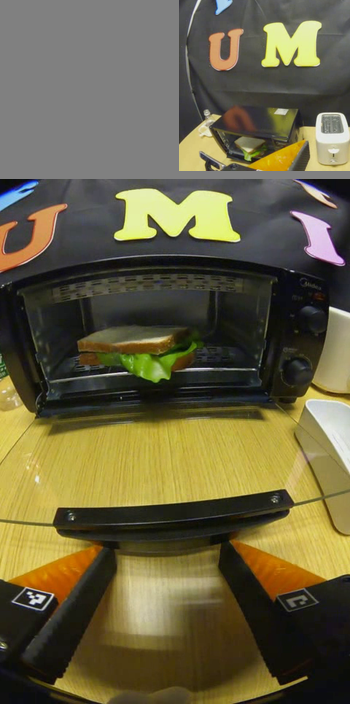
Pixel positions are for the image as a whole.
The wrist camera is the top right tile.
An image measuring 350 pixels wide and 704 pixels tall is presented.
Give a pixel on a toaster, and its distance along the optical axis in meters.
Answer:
[332, 137], 0.372 meters

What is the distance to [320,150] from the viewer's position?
0.395m

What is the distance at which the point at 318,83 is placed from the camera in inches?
28.87

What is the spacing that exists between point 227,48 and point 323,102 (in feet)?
2.580

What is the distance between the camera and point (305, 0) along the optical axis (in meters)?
0.683

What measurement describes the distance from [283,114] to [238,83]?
0.506 metres

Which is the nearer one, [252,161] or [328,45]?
[252,161]

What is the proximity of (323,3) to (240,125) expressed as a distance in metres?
0.835

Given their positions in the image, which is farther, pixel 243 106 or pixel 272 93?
pixel 272 93

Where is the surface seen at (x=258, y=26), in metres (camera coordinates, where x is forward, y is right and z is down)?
(0.845, -0.085, -0.420)

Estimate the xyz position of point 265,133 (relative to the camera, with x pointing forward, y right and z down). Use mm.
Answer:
(461, -10, 181)

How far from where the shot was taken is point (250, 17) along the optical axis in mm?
857

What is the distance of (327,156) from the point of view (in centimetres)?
38.6

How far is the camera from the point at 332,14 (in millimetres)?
632

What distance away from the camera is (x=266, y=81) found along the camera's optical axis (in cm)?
88.6

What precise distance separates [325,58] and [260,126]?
1.727 feet

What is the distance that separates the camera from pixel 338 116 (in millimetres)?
489

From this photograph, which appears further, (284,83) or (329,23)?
(284,83)
